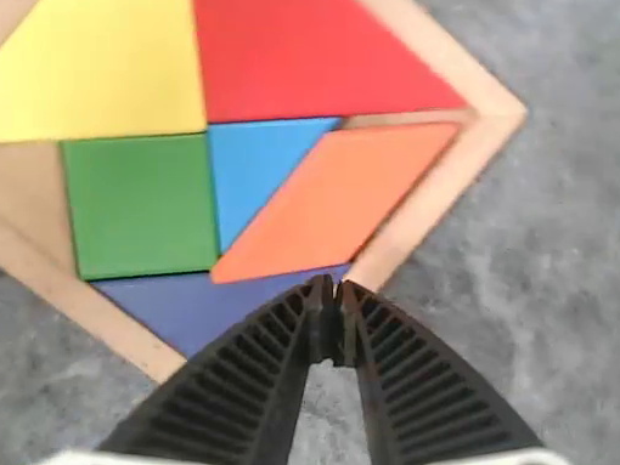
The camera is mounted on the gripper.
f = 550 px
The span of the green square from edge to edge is 35 mm.
